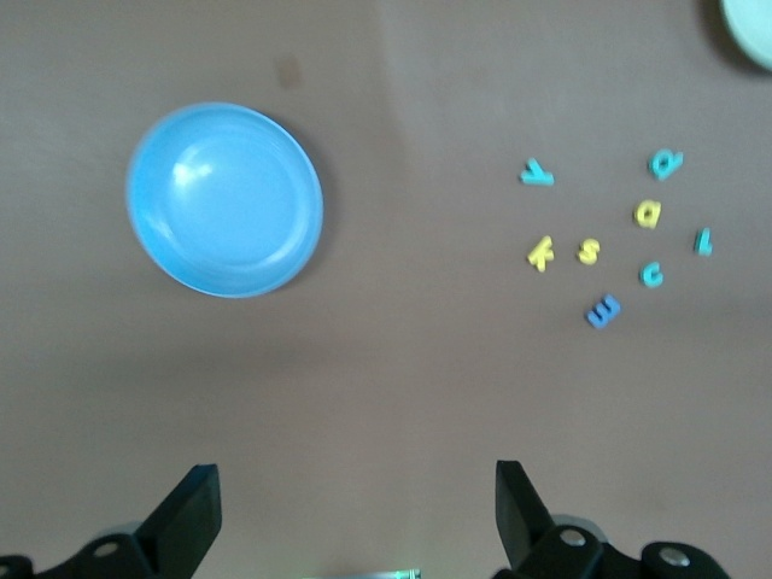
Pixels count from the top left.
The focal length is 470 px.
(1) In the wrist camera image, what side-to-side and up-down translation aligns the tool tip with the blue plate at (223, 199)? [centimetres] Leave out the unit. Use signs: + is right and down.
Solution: [-16.8, -13.4]
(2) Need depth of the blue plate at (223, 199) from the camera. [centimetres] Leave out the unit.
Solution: 50.0
